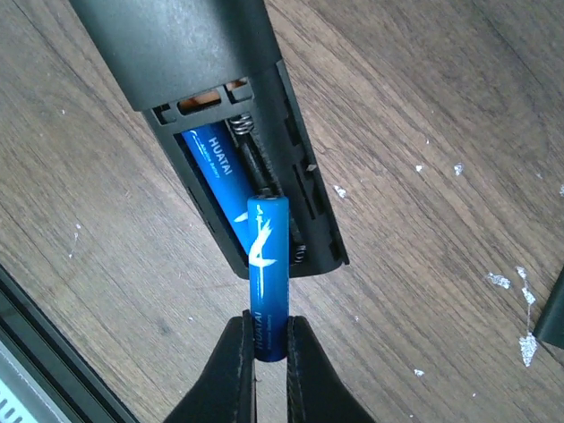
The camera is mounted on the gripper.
Relative to the camera, point (431, 121) sits at a depth of 0.22 meters.
Looking through the camera, point (124, 193) is about 0.27 meters away.
The distance from the camera to point (355, 368) is 0.26 meters.
A straight line from point (431, 121) to point (186, 54) would be 0.19 meters long.
In the comparison between point (478, 385) and point (186, 54), the closer to the camera is point (186, 54).
